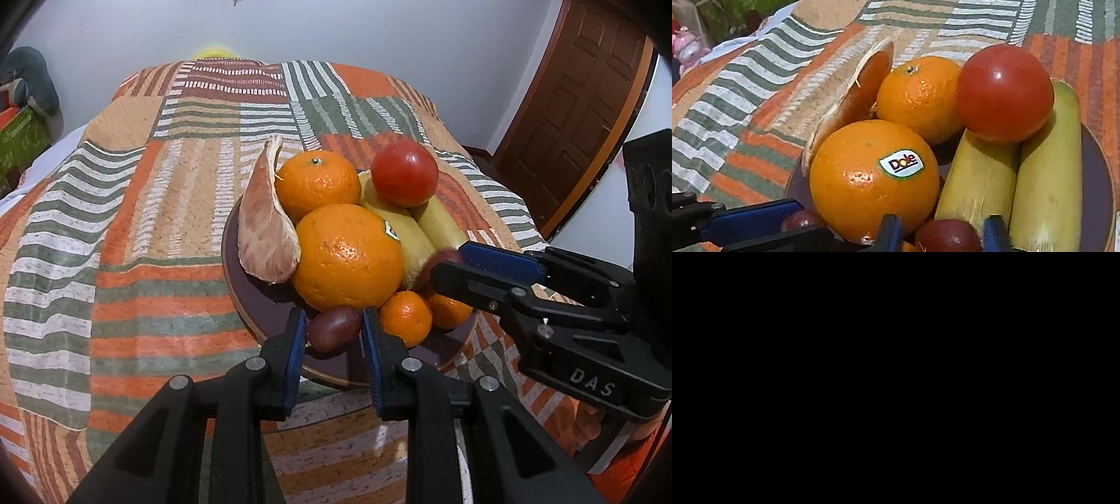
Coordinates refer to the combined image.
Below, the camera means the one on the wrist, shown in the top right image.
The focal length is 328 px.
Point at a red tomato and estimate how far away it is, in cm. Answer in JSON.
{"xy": [1005, 92], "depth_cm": 14.3}
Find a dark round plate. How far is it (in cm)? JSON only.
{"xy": [1099, 177], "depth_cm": 16.5}
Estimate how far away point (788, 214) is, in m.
0.156
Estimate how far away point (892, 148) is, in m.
0.152
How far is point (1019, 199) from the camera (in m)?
0.149
